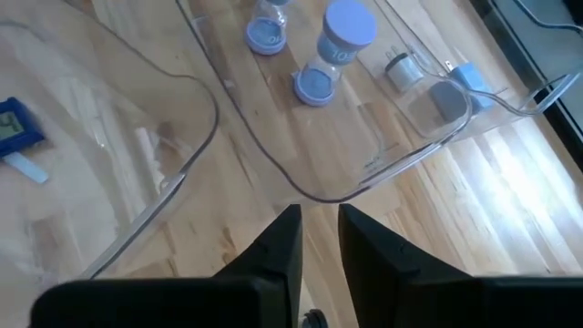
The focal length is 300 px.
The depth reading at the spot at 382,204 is 11.9 inches.
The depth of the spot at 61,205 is 8.9 inches.
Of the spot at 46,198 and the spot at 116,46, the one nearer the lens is the spot at 46,198.
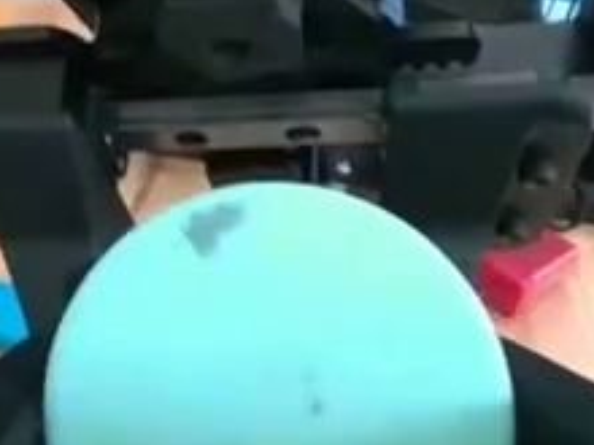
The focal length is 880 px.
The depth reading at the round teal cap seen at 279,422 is 3.1 inches.
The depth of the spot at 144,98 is 6.2 inches.
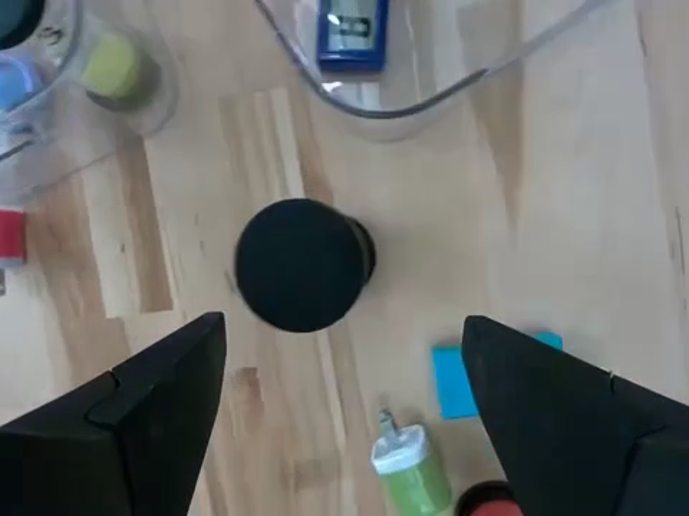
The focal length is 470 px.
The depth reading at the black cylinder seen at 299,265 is 6.2 inches.
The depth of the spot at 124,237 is 10.4 inches.
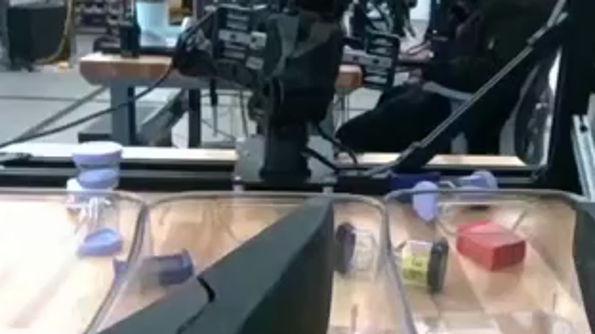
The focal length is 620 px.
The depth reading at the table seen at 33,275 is 22.9 inches.
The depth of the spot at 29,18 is 190.2 inches.
